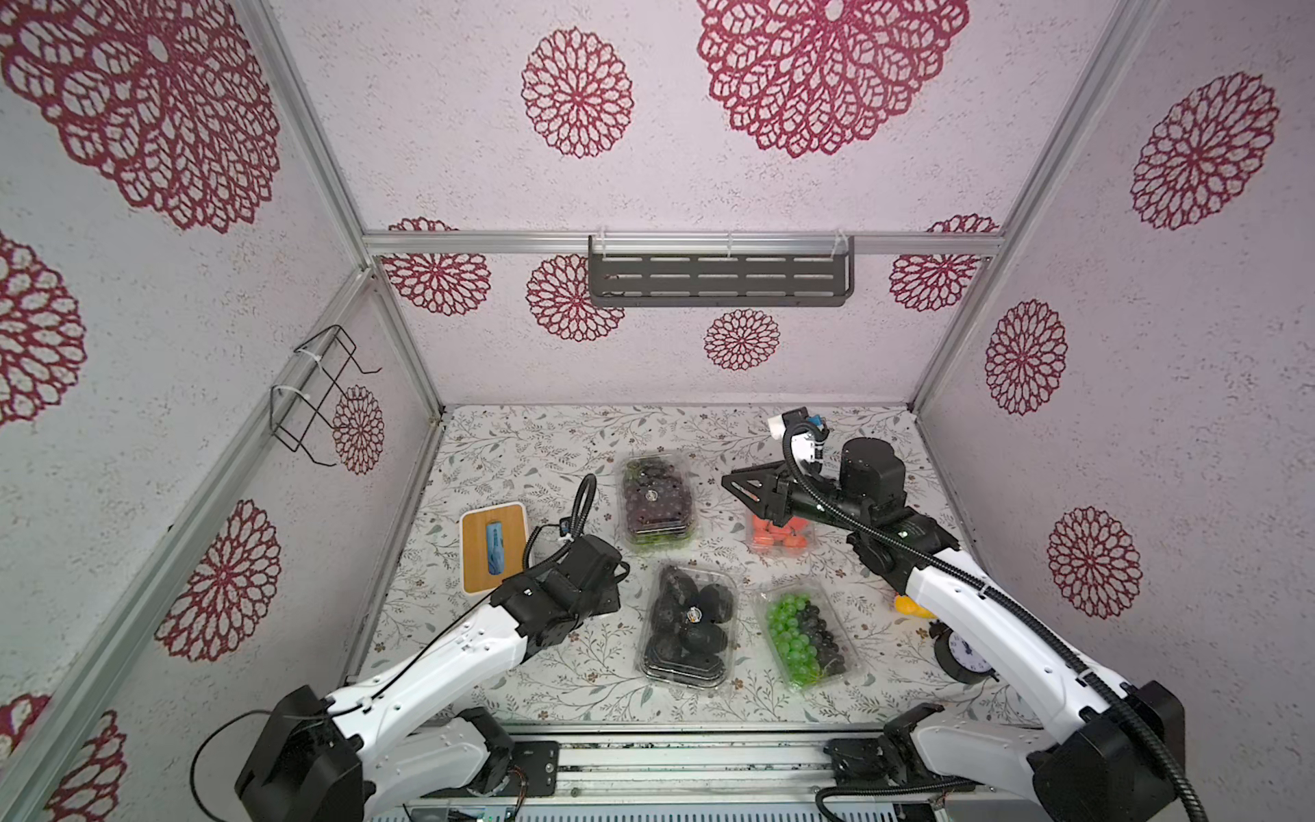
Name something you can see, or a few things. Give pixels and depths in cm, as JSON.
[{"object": "clear box green grapes blueberries", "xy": [810, 642], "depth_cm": 83.2}, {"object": "clear box purple grapes", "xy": [657, 494], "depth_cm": 96.9}]
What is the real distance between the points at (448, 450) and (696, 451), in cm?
56.6
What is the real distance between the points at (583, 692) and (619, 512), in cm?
32.6
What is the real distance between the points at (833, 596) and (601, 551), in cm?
51.1
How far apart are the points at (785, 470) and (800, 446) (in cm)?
3.6
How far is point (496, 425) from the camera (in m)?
1.205
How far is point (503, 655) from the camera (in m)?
0.530
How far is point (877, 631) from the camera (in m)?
0.891
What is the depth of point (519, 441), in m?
1.176
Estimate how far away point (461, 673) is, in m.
0.493
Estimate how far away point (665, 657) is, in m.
0.786
